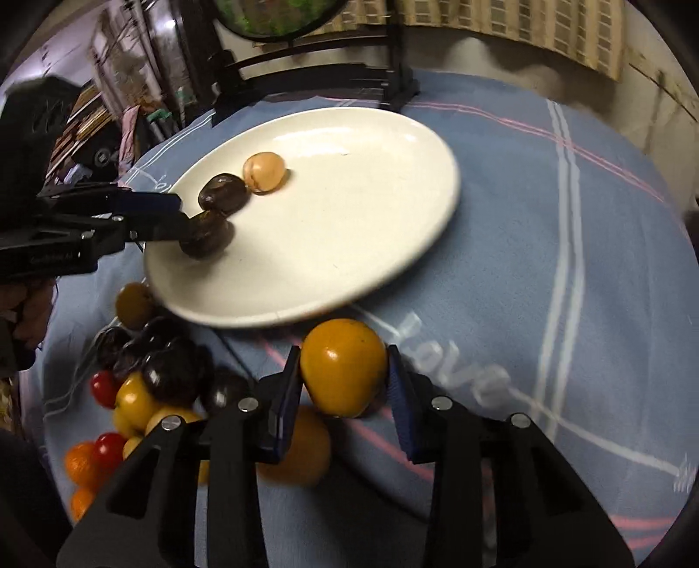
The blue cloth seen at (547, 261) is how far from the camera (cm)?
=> Somewhere near 14 cm.
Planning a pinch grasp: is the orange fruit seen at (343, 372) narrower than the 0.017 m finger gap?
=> No
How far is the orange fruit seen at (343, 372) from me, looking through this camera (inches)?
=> Somewhere near 4 in.
